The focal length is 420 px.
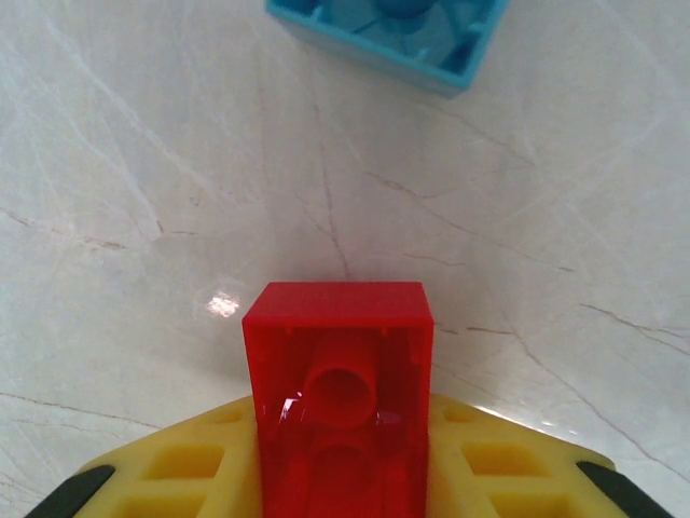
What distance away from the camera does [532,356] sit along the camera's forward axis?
94mm

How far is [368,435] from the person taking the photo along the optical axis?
0.243ft

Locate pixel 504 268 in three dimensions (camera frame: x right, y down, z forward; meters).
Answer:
(0.035, 0.002, 0.089)

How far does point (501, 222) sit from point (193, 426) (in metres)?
0.071

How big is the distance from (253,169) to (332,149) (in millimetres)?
17

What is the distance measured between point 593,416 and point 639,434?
0.037 feet

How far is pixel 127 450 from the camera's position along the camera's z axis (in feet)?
0.220

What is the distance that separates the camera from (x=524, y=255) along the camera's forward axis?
88 millimetres

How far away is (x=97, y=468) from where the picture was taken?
6.2 centimetres

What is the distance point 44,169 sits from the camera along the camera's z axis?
0.096 metres

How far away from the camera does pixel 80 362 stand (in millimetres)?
109

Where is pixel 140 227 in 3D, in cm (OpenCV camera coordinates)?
(-4.6, -0.8, 9.7)

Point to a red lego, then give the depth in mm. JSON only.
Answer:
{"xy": [340, 378], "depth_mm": 74}

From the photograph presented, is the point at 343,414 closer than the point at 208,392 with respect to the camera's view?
Yes

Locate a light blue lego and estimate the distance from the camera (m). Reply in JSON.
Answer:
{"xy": [394, 32], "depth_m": 0.079}

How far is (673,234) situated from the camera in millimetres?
83

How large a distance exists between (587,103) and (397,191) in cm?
3.9

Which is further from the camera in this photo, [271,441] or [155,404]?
[155,404]
